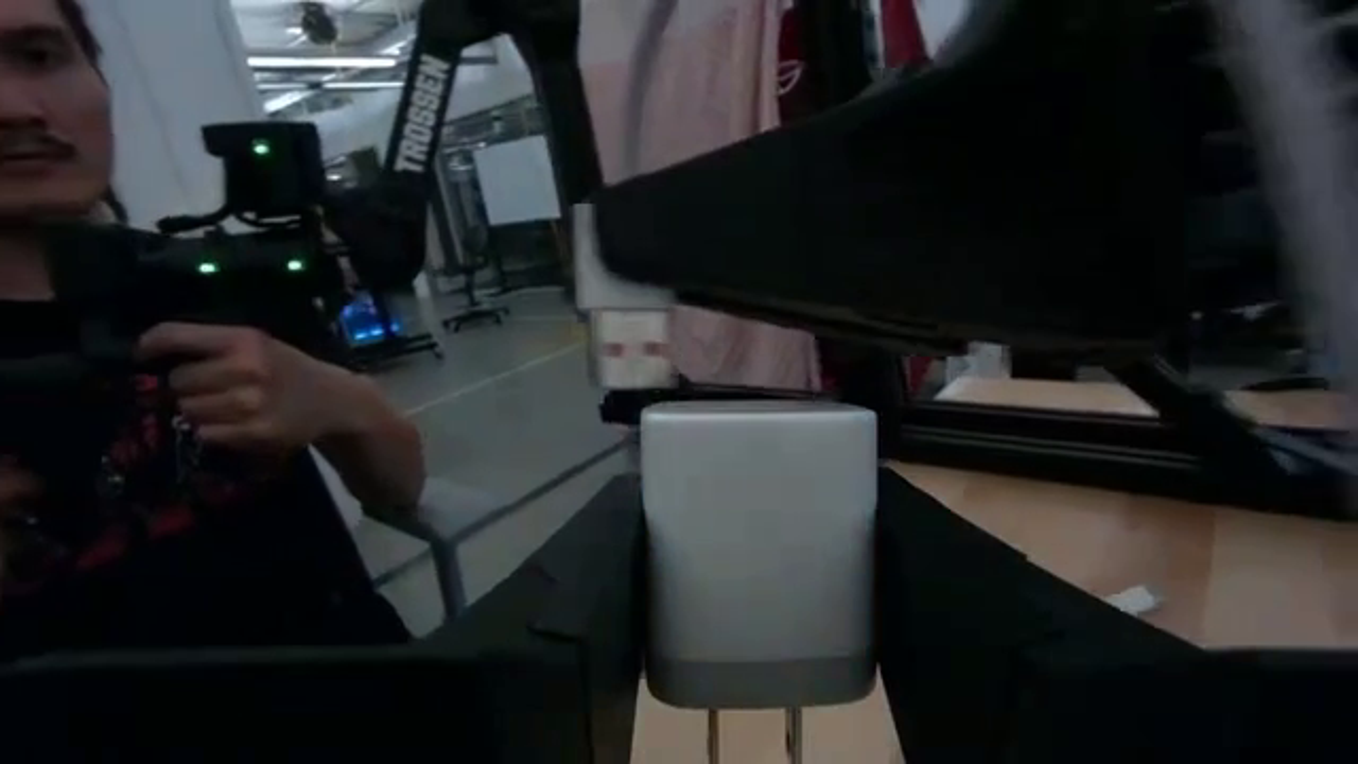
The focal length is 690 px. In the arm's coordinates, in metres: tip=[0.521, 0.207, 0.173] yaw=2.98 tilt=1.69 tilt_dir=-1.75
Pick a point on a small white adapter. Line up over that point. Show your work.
Small white adapter: pixel (758, 554)
Spot straight below the gripper: (751, 501)
Offset right in the image ≈ 0.000 m
Offset up in the image ≈ -0.023 m
Image right, in the arm's axes = (cos(yaw), sin(yaw)) = (cos(2.98), sin(2.98)) = (-0.987, 0.161)
Image up, in the arm's axes = (-sin(yaw), cos(yaw)) = (-0.161, -0.987)
Move = offset right × image right + offset up × image up = 0.000 × (-0.987, 0.161) + (-0.023) × (-0.161, -0.987) = (0.004, 0.023) m
Target = tip + move = (0.521, 0.207) + (0.004, 0.023) = (0.525, 0.230) m
Distance to move = √(0.004² + 0.023²) = 0.023 m
Lined up before the move (within 0.02 m)? 0.023 ≥ 0.02, so no
